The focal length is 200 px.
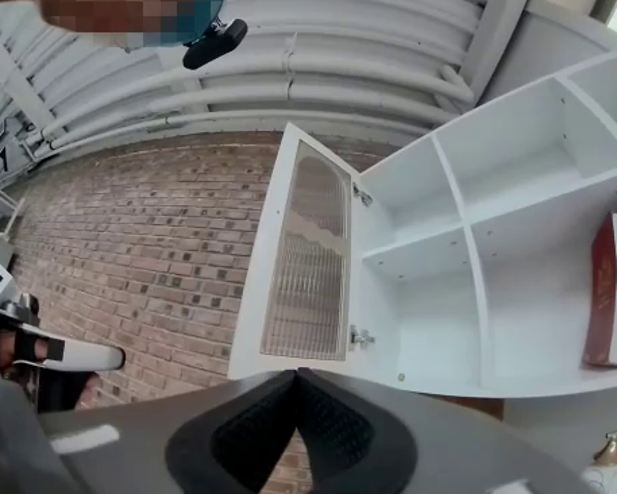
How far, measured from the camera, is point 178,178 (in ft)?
3.405

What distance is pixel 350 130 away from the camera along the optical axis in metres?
1.224

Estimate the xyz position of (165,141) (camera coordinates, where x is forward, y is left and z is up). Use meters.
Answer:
(1.233, 1.027, 0.803)

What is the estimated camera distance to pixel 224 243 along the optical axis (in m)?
0.852

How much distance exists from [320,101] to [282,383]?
4.166 feet

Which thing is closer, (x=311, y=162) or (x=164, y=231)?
(x=311, y=162)

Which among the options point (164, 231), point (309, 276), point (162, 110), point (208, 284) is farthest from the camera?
point (162, 110)

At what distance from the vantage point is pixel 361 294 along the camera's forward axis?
511 millimetres

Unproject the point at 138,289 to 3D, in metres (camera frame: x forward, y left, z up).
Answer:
(0.735, 0.763, -0.176)

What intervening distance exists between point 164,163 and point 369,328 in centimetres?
145.2

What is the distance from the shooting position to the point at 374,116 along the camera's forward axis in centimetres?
108.8

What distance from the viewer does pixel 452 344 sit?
0.441m

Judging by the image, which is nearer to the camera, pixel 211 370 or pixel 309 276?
pixel 309 276

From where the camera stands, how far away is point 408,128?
1.085 meters

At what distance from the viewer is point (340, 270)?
19.34 inches

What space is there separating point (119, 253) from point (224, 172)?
2.328ft

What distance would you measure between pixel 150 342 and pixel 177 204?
685 mm

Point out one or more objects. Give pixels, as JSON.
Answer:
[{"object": "cabinet", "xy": [500, 328]}]
